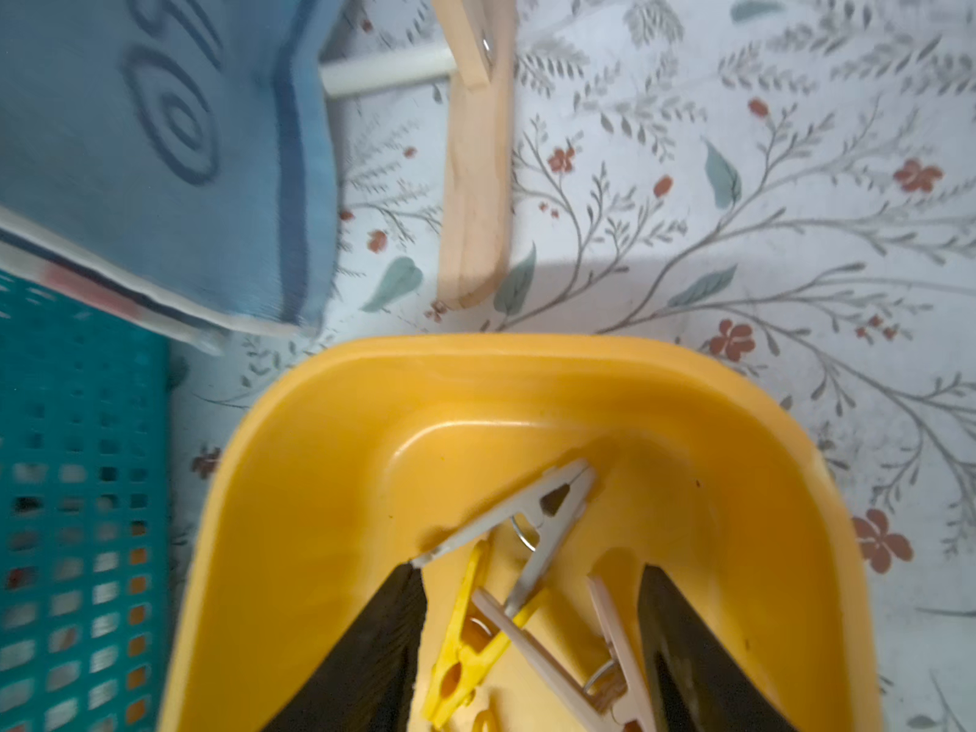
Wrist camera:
the yellow pin at [457, 658] side relative to gripper (left/right): left
left or right from the fingertips to the wooden pin at [617, 640]: right
the beige pin at [518, 507] distance from fingertips: 2.1 inches
wrist image vertical delta from the gripper's centerline to the wooden pin at [617, 640]: 1.9 inches down
the wooden pin at [617, 640] along-axis offset from the fingertips: 0.7 inches
tool-frame up/down offset to the yellow pin at [457, 658]: 2.5 inches down
